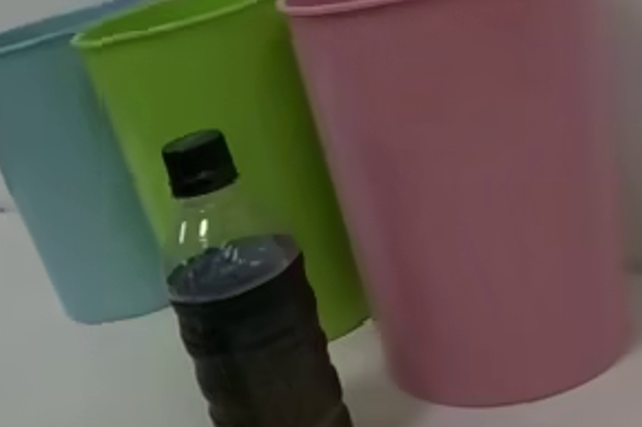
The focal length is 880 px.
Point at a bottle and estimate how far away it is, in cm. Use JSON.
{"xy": [244, 306], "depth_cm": 39.3}
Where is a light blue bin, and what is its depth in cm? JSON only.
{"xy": [34, 105], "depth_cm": 59.9}
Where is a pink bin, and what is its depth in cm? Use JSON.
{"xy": [466, 133], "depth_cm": 39.5}
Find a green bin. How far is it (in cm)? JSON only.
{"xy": [233, 60], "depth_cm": 48.2}
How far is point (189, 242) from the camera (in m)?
0.398
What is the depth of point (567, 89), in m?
0.395
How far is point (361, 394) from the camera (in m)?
0.514
